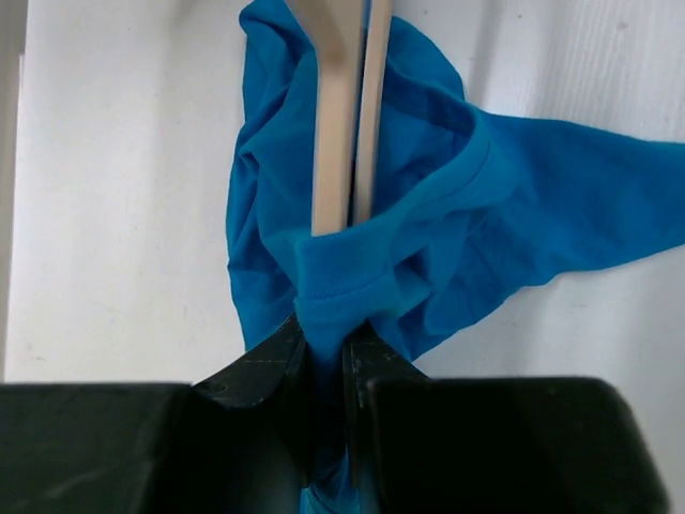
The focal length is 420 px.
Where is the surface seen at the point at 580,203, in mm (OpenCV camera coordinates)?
(139, -35, 245)

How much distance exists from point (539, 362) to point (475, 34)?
22.2cm

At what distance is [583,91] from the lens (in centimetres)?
25.6

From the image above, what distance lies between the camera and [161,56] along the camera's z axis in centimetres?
38.9

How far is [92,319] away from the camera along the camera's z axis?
17.24 inches

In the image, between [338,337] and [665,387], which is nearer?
[338,337]

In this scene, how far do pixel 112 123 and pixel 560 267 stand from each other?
1.389 ft

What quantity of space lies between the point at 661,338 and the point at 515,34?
209 millimetres

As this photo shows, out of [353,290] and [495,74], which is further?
[495,74]

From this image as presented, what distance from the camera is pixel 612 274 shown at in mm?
253

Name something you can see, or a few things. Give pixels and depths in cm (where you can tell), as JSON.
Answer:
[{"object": "shirt", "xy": [503, 203], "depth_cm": 24.9}, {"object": "hanger", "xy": [337, 129]}]

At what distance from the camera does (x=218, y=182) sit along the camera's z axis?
1.204ft

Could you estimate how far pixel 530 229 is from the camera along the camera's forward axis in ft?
0.811

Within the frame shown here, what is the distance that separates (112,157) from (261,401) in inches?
17.21

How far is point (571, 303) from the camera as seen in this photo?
26.2cm

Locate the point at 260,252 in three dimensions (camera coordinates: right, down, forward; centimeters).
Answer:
(-6.0, -0.8, 29.7)

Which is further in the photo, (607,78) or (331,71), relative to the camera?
(607,78)

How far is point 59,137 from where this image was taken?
45.0 centimetres
